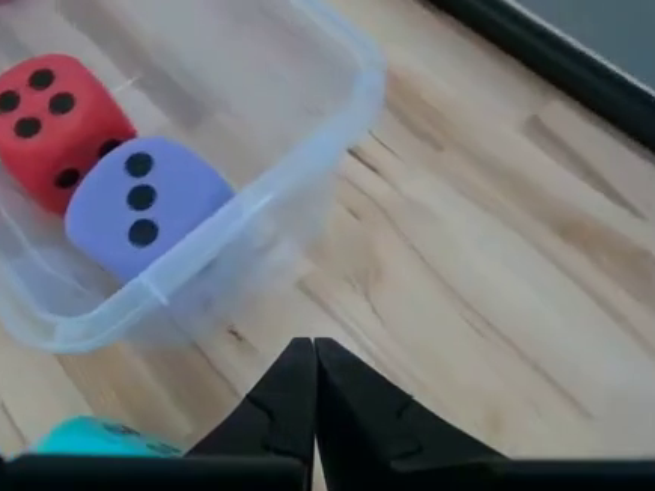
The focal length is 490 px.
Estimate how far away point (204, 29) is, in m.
0.417
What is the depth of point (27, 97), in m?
0.301
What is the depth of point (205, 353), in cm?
32.5
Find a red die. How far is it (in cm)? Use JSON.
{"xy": [50, 118], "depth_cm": 29.4}
